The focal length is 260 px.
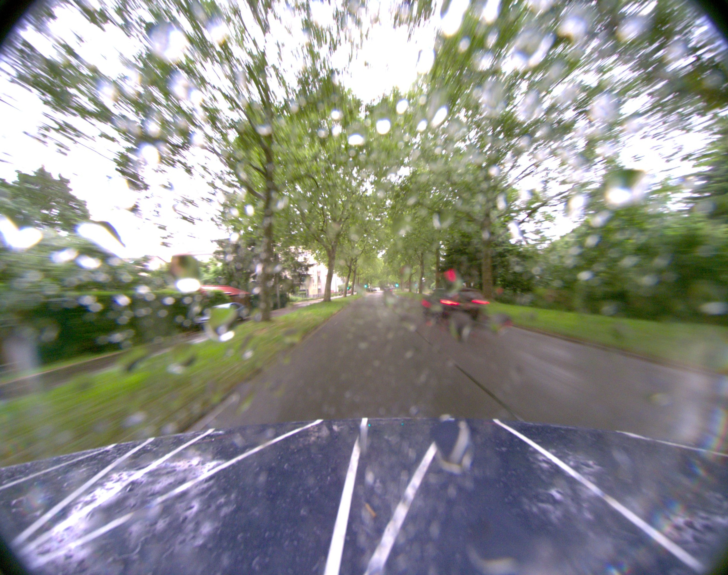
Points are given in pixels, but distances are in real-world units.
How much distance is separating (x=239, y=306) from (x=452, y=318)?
15.4 meters

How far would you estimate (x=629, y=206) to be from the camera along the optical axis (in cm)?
1503

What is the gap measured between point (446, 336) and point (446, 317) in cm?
100

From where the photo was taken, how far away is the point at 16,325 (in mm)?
8113

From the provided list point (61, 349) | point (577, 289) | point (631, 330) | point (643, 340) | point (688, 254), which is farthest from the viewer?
point (577, 289)

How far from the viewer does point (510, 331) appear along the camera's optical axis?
859 centimetres

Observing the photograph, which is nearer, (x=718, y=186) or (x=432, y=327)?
(x=432, y=327)

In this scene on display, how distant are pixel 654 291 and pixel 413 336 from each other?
13.7 meters

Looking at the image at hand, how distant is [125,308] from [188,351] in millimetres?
7522

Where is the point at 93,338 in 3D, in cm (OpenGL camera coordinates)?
(-1064, -187, -1001)

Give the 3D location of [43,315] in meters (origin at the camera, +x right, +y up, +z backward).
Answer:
(-11.00, -0.87, -8.73)

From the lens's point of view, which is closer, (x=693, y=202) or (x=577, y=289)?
(x=577, y=289)

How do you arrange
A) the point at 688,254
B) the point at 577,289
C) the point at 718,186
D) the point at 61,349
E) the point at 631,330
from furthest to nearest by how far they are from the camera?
the point at 718,186 > the point at 577,289 > the point at 688,254 > the point at 61,349 > the point at 631,330

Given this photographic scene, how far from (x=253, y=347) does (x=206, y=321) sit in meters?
10.5

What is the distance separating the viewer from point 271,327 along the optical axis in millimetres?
10356

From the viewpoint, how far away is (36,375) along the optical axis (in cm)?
772

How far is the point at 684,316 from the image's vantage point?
446 inches

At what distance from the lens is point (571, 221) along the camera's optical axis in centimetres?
1956

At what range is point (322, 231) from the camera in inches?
985

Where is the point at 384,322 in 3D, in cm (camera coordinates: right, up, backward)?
(91, -152, -1196)

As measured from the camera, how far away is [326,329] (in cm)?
1057

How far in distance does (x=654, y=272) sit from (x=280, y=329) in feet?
57.7

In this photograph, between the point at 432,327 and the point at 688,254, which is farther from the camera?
the point at 688,254
